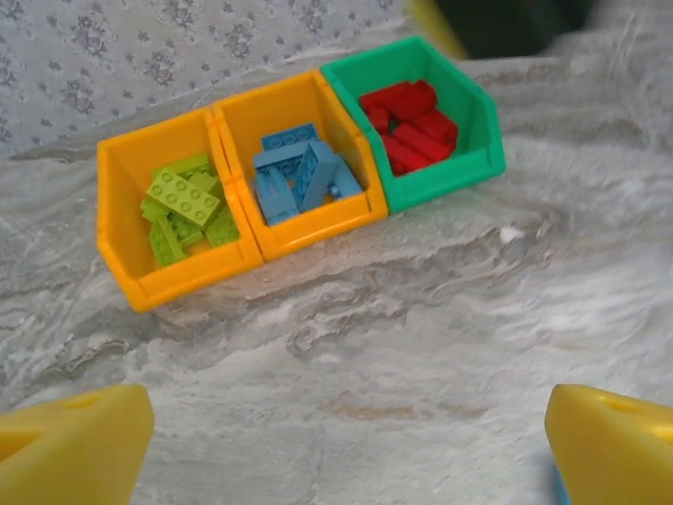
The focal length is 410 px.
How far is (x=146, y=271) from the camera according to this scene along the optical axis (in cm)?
38.8

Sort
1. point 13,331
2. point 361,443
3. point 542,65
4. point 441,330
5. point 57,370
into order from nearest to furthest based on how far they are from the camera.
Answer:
1. point 361,443
2. point 441,330
3. point 57,370
4. point 13,331
5. point 542,65

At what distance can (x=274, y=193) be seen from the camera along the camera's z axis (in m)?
0.400

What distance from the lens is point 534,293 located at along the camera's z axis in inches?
13.61

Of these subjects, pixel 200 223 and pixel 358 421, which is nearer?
pixel 358 421

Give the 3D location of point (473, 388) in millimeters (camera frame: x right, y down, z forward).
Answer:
(99, 102, 309)

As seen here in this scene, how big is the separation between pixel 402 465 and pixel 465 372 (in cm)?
8.3

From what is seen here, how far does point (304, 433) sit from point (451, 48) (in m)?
0.270

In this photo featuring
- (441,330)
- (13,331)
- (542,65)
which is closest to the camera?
(441,330)

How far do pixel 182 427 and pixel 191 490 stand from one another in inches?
1.84

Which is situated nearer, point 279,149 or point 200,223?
point 200,223

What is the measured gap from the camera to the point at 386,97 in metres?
0.459

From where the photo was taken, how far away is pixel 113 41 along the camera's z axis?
20.64 inches

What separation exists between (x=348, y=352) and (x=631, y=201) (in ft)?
0.986

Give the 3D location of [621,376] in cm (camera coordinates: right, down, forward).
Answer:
(20.6, 9.0, 30.0)

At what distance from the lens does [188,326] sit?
0.372 m

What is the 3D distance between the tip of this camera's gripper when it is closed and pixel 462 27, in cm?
13.9

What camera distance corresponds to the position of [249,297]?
15.00 inches

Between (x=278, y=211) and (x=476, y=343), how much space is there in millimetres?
211

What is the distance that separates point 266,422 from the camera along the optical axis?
31.6cm

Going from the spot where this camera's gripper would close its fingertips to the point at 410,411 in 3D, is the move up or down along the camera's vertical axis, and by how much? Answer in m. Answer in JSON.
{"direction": "down", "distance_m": 0.083}

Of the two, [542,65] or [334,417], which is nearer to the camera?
[334,417]

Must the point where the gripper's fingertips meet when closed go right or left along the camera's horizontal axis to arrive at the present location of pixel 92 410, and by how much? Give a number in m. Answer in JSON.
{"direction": "left", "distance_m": 0.047}

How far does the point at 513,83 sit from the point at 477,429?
0.411 meters

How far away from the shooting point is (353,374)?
328 millimetres

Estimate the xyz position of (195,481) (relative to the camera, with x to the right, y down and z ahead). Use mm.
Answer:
(-107, 167, 299)

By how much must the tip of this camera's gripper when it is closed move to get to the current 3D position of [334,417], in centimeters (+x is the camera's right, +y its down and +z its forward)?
(-0.6, 8.9, 21.8)
